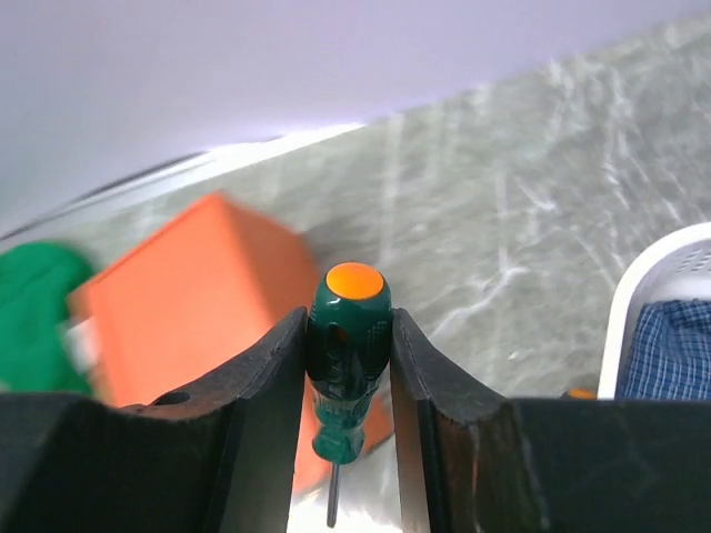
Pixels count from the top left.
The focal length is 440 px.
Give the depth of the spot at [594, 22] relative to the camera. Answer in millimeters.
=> approximately 387 mm
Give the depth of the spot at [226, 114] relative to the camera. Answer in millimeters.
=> approximately 480 mm
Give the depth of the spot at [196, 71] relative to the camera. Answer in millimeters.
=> approximately 400 mm
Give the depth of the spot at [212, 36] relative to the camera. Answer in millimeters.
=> approximately 360 mm
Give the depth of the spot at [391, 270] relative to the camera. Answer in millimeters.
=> approximately 442 mm
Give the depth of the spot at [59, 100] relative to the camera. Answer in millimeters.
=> approximately 412 mm
